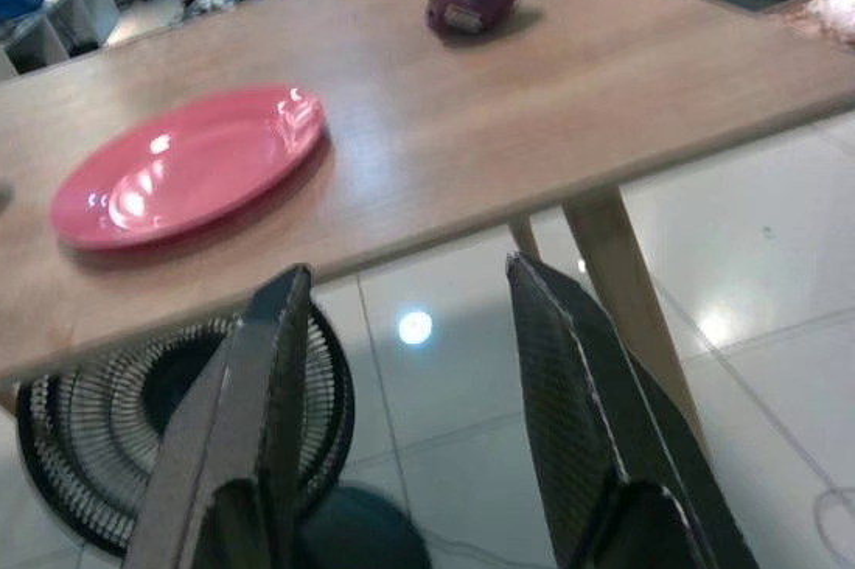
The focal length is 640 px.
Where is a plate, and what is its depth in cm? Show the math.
Position in the image: (188, 162)
Opposite edges: (52, 225), (322, 113)
Span in the image = √((322 − 52)² + (225 − 113)²) = 292 px
Physical span ≈ 20.4 cm
Distance from the camera = focal length × physical span ÷ span in the image = 640 × 20.4 ÷ 292 = 44.7 cm
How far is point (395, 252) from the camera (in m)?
0.325
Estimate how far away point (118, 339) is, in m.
0.335
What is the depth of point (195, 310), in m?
0.333
